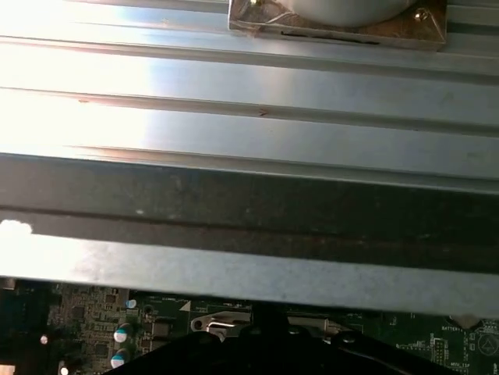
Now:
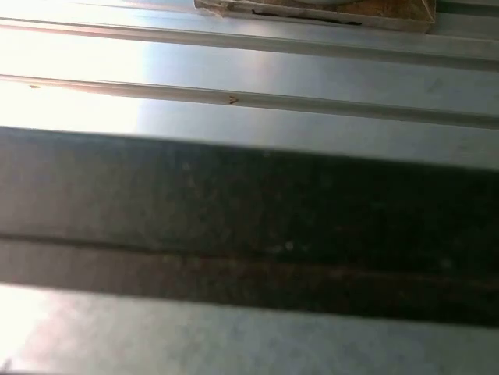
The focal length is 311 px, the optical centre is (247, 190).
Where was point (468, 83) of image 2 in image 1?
[476, 97]
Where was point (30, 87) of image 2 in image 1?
[79, 101]
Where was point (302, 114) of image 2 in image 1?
[327, 125]
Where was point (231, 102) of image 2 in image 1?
[261, 115]
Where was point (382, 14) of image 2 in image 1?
[398, 35]
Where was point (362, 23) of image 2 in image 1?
[380, 43]
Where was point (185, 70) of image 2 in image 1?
[221, 86]
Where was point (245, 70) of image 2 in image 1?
[275, 86]
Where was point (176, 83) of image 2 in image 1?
[212, 97]
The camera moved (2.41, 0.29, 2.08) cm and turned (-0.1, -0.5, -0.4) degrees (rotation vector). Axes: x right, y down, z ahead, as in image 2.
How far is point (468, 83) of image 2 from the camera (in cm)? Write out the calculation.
Same point in image 1: (476, 97)
Lens distortion: small
Without the rotation = (476, 97) rotated by (0.1, 0.5, 0.4) degrees = (481, 97)
Disparity in y = 97 - 83 = 14 px
Pixels from centre = 97 - 190 = -93 px
Depth = (focal length * move down - pixels from centre * move ahead) / disparity = (311 * 0.29 - (-93) * 2.08) / 14 = (90.19 - (-193.44)) / 14 = 283.63 / 14 = 20.3 cm
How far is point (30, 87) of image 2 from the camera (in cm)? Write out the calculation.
Same point in image 1: (79, 101)
Lens distortion: small
Without the rotation = (79, 101) rotated by (0.1, 0.5, 0.4) degrees = (83, 100)
Disparity in x = 83 - 30 = 53 px
Pixels from centre = 83 - 247 = -164 px
Depth = (focal length * move right - pixels from centre * move ahead) / disparity = (311 * 2.41 - (-164) * 2.08) / 53 = (749.51 - (-341.12)) / 53 = 1090.63 / 53 = 20.6 cm
